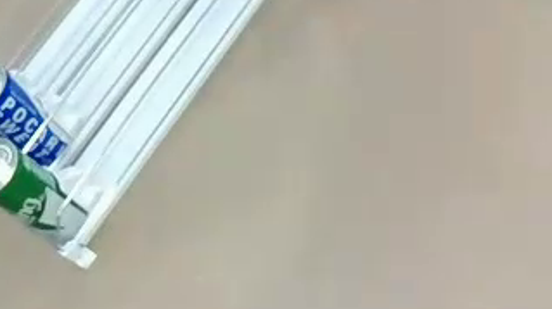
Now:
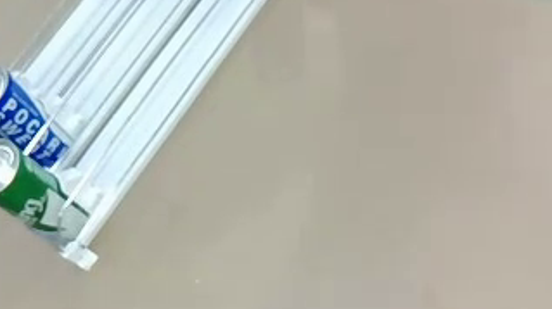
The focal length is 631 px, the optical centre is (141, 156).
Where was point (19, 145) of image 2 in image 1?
[18, 144]
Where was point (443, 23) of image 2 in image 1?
[443, 20]
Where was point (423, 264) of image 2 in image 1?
[422, 263]
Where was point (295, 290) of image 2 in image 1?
[294, 289]
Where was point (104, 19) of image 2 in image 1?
[103, 17]
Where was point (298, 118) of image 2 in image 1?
[297, 116]
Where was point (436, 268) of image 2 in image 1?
[436, 266]
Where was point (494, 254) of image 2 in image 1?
[493, 252]
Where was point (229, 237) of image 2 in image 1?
[228, 235]
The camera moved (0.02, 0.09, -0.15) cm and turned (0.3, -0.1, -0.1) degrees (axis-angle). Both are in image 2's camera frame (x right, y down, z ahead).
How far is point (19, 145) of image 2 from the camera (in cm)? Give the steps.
Match in image 1: (18, 144)
Lens distortion: small
With the camera's turn undone = (18, 144) rotated by (-0.3, 0.1, 0.1) degrees = (19, 147)
Shift in y = 147 − 145 = 2 px, too small to triangulate
Estimated depth ≈ 60.1 cm
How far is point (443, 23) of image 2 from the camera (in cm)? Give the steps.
Match in image 1: (443, 20)
Lens distortion: too large to triangulate
Estimated depth ≈ 56.3 cm
